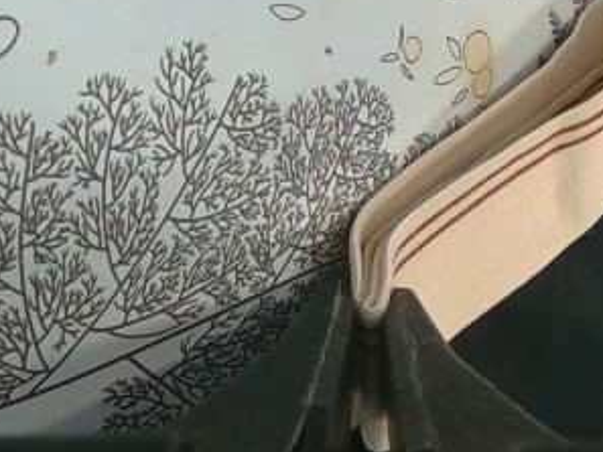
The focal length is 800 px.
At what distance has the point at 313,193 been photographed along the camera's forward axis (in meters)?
0.143

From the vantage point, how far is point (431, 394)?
0.091 m

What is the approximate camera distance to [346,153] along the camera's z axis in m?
0.147

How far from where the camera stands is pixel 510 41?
0.596 feet

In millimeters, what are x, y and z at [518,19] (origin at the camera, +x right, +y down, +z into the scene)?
(51, -49, 183)

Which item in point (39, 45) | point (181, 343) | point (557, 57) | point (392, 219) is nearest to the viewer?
point (39, 45)

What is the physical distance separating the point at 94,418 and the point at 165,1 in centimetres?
6.0

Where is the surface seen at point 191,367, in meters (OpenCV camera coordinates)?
(-0.017, 0.023, 0.130)

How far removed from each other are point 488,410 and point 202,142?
0.197 feet

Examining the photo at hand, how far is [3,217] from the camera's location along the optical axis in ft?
0.334

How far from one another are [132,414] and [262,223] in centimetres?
3.6

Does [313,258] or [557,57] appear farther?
[557,57]

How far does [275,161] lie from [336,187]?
17mm

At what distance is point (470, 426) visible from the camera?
0.267 feet

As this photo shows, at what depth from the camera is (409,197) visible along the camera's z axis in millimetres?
160

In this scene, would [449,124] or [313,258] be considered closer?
[313,258]

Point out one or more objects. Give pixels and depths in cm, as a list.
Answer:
- beige waistband [553, 148]: 18.2 cm
- black fabric [601, 313]: 23.9 cm

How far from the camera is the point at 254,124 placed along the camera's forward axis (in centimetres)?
12.9
